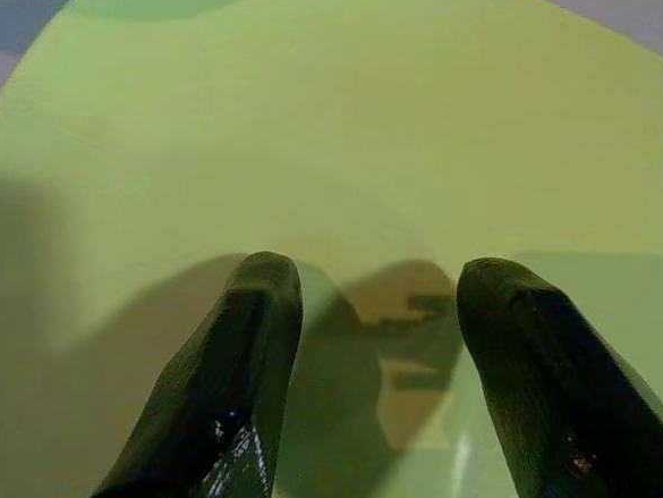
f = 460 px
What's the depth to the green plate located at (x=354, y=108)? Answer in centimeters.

about 12.2 centimeters

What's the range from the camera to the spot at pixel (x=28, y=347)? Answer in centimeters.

about 9.8 centimeters

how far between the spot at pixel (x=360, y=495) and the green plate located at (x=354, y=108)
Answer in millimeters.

about 93 millimeters

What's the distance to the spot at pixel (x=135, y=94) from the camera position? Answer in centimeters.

about 11.6 centimeters

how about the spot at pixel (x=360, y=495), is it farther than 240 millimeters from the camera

no

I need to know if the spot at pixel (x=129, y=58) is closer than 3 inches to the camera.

no

